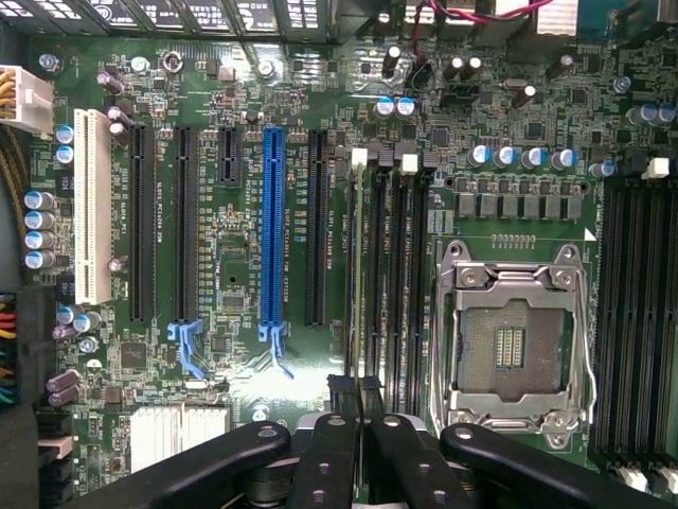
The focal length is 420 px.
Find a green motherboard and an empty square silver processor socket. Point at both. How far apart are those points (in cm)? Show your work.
Green motherboard: at (234, 265), depth ≈ 19.9 cm
Empty square silver processor socket: at (514, 338), depth ≈ 20.2 cm
Gap in the image plane ≈ 14.0 cm
Depth gap = 20.2 - 19.9 = 0.3 cm
Total distance = sqrt(gap in the image plane^2 + depth gap^2) = sqrt(14.0^2 + 0.3^2) = 14.0 cm
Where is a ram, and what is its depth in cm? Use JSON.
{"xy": [358, 276], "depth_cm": 19.9}
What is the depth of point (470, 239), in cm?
20.1
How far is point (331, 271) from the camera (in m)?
0.200
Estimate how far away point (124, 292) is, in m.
0.199
